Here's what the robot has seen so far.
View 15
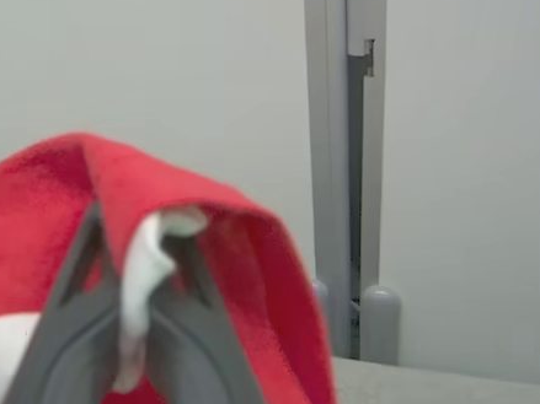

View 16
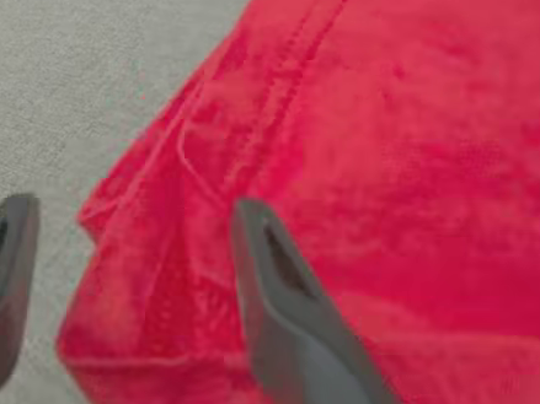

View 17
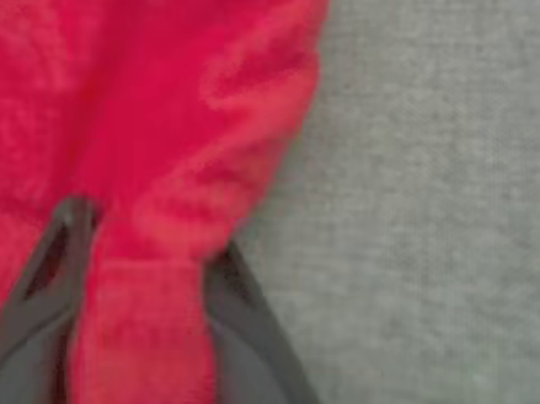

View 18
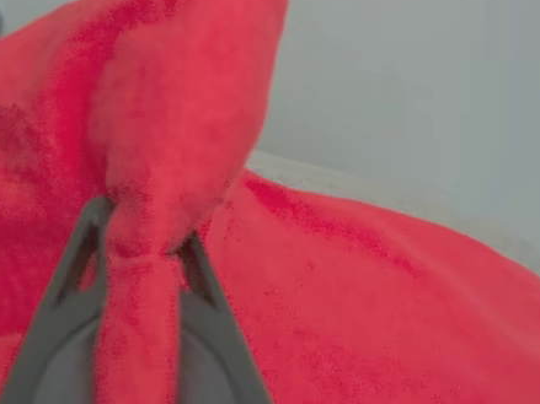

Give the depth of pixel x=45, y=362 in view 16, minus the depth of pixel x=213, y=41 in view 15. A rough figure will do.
-16 inches
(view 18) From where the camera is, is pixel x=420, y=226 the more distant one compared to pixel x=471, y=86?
nope
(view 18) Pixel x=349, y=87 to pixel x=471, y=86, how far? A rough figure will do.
4 inches
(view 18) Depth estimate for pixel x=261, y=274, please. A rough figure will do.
8 inches
